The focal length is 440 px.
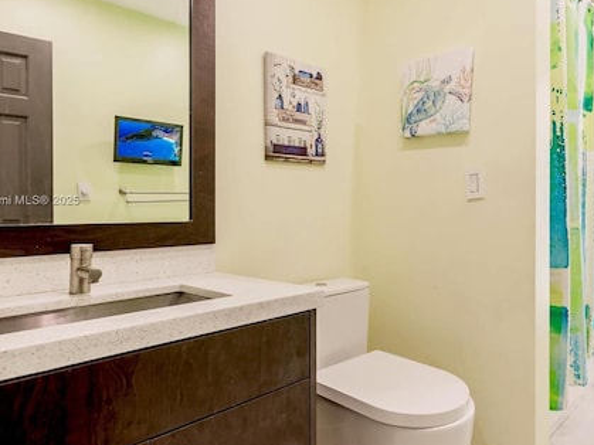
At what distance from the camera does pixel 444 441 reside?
1261 millimetres

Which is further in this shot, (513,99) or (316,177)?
(316,177)

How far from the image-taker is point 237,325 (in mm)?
999

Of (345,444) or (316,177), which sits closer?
(345,444)

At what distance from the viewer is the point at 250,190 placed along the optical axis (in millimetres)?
1675

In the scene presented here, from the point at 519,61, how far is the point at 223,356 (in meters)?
1.38

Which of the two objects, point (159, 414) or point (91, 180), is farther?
point (91, 180)

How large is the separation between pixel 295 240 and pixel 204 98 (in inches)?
26.1

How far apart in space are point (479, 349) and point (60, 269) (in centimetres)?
142

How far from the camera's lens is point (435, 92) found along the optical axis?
1731 mm

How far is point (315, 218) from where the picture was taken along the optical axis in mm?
1912

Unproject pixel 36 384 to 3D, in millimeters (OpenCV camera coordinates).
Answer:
(-400, 250, 761)

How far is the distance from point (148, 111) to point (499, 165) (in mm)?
1215

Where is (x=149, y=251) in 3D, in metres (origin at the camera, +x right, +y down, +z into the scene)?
(-0.43, 0.08, 1.41)

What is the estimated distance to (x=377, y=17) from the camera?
2.00m

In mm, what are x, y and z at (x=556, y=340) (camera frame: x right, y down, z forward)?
(1006, 459, 1634)

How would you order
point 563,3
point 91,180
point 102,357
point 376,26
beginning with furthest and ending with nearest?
1. point 376,26
2. point 563,3
3. point 91,180
4. point 102,357

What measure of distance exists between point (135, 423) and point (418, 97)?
4.97ft

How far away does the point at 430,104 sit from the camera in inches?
69.0

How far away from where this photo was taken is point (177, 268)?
4.82 feet

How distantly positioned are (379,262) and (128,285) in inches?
43.6

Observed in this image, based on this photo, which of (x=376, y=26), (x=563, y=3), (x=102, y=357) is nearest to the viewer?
(x=102, y=357)

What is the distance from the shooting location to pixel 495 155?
61.7 inches
